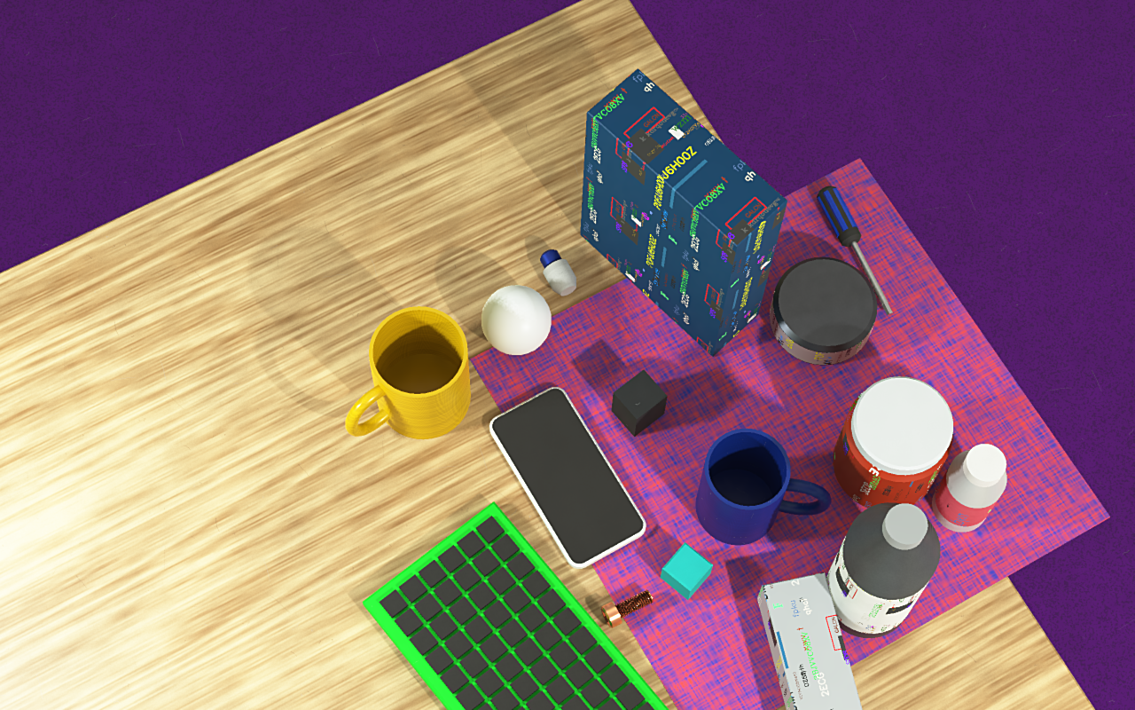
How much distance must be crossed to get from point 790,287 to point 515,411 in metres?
0.245

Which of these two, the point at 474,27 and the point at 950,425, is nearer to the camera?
the point at 950,425

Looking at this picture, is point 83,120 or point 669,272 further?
point 83,120

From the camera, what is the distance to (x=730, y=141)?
8.806 feet

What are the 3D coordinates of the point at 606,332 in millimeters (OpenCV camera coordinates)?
(32, -19, 1693)

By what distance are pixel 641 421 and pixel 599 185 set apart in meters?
0.189

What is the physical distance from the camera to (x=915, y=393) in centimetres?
157.1

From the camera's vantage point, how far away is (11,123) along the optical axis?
2675mm

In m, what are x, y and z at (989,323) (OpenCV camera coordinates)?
(0.531, -0.040, 2.591)

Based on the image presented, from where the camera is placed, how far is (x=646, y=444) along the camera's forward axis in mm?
1656

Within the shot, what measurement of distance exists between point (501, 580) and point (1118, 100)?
146.0 cm

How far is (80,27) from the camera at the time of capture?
2.732 meters

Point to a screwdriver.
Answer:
[848,233]

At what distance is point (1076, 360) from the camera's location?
8.445 ft

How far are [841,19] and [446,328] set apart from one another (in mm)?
1306

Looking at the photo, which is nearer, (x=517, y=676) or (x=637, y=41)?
(x=517, y=676)

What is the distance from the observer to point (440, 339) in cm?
164.4

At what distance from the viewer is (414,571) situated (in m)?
1.598

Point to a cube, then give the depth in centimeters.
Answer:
[686,571], 158.7 centimeters
